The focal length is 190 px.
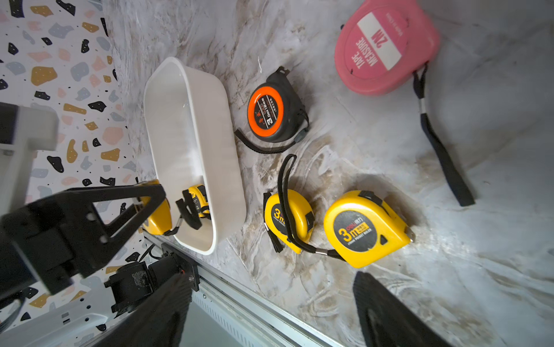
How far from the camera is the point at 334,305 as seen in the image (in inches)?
8.64

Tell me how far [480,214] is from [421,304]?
0.083 m

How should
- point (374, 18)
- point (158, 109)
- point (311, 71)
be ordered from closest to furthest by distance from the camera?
point (374, 18) < point (311, 71) < point (158, 109)

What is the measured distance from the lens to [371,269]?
0.184 m

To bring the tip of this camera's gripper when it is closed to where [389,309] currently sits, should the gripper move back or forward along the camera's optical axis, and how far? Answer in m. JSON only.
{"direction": "back", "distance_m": 0.025}

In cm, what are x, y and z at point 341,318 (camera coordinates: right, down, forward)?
(7.7, 15.1, 21.6)

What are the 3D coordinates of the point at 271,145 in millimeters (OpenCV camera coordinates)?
(-1, -31, 241)

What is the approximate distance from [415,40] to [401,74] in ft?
0.059

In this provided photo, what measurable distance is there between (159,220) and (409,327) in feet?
0.769

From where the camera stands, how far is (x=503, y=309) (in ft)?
0.427

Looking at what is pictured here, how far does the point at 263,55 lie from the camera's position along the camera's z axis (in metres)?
0.225

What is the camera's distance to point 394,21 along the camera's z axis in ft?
0.411

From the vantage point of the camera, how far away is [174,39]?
0.349 metres

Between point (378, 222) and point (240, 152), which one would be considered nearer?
point (378, 222)

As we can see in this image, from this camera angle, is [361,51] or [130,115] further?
[130,115]

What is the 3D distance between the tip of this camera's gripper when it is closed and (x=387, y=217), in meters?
0.101

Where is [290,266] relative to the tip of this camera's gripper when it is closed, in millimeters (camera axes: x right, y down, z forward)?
(23, 65, 159)

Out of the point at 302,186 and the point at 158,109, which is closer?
the point at 302,186

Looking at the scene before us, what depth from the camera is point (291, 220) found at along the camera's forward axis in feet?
0.646

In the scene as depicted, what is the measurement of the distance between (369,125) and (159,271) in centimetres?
53.0

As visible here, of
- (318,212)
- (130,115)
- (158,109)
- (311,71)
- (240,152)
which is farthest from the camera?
(130,115)

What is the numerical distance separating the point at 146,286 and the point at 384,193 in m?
0.519

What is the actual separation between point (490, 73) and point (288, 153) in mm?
160

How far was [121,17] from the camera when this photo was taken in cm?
50.3

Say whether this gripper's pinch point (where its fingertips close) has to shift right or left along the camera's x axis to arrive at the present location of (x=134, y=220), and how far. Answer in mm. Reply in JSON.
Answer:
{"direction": "left", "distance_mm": 135}

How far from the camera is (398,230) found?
14.3cm

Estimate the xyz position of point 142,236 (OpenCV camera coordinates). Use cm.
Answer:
(-48.9, 22.7, 73.3)
